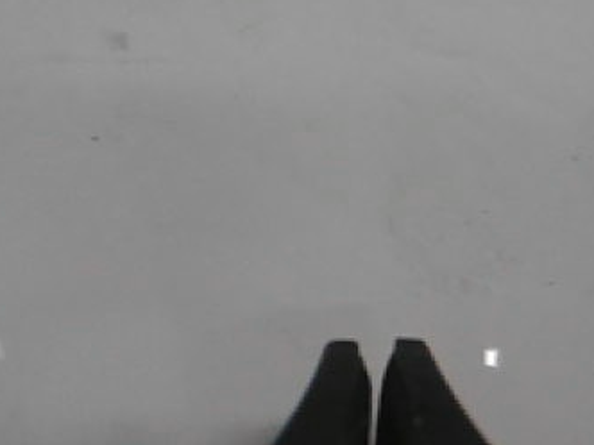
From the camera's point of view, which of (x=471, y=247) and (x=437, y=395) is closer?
(x=437, y=395)

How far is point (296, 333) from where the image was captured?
0.16 meters

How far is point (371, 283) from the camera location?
158 mm

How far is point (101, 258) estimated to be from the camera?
163mm

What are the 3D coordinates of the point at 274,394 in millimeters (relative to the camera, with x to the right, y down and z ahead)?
(-4, 29, 155)

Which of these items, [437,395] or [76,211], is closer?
[437,395]

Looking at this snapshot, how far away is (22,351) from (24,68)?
0.05m

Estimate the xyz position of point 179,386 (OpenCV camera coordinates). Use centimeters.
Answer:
(-2.0, 2.8, 15.6)

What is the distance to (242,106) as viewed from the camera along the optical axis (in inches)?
6.59

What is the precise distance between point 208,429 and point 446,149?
65 millimetres

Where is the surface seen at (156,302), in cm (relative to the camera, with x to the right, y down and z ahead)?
(-2.5, 1.4, 16.0)

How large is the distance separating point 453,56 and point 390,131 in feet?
0.06

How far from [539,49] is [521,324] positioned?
2.09 inches

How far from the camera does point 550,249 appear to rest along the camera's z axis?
0.16m

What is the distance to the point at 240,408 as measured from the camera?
15.5cm

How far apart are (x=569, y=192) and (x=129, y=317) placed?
0.08m

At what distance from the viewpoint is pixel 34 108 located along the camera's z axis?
0.17 meters

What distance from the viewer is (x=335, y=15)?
17.0 centimetres

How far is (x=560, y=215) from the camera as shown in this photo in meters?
0.16

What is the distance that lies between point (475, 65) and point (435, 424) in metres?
0.09
